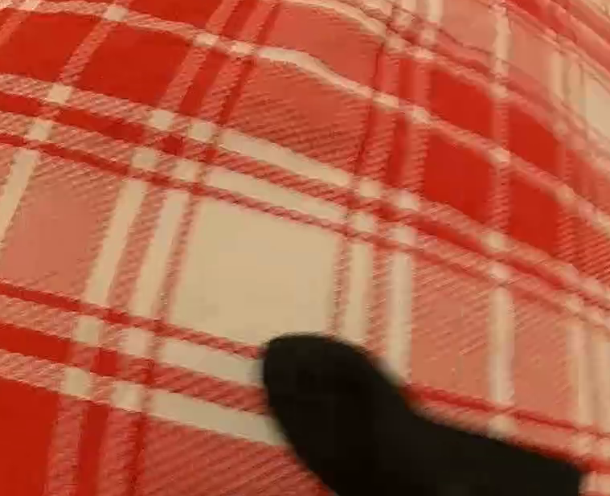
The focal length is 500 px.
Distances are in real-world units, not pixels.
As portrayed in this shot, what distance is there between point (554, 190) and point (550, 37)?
125mm

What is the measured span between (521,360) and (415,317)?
0.042 m

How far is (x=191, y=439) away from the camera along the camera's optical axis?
114 mm

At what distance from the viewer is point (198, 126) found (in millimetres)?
155

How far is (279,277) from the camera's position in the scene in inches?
5.55

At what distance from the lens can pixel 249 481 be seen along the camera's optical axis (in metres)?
0.112

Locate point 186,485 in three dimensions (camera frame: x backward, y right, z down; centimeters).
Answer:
(-10.8, -3.1, 5.5)

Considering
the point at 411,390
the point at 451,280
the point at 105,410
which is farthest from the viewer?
the point at 451,280

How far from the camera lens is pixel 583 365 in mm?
158

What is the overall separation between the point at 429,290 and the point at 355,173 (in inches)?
1.82

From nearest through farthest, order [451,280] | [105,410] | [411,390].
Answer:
[105,410] → [411,390] → [451,280]

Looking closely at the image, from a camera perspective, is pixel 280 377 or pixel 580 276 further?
pixel 580 276

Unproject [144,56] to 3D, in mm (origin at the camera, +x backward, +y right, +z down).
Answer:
(-161, -58, -70)

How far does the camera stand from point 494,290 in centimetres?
16.1

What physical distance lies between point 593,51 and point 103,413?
0.332 meters

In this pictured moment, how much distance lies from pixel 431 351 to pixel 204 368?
67 mm

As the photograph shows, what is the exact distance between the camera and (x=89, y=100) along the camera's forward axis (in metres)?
0.149

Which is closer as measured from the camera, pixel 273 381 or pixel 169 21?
pixel 273 381

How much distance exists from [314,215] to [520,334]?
80 mm

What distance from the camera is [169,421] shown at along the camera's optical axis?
0.376 feet

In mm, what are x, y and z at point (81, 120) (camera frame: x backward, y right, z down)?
(-145, -72, -44)

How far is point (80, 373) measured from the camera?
0.113m

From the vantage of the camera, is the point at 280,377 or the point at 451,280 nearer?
the point at 280,377
